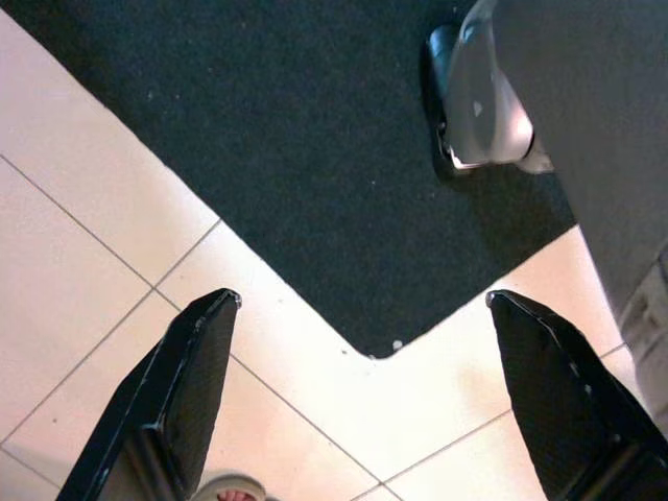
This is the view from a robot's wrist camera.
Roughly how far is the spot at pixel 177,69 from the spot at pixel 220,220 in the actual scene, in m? about 0.226 m
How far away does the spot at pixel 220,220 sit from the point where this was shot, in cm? about 66.3 cm
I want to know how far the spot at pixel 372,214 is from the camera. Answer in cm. about 64.1 cm
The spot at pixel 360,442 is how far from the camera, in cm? about 84.8 cm
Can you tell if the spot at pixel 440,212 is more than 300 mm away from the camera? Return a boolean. true
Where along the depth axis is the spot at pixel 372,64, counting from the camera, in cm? about 55.0 cm
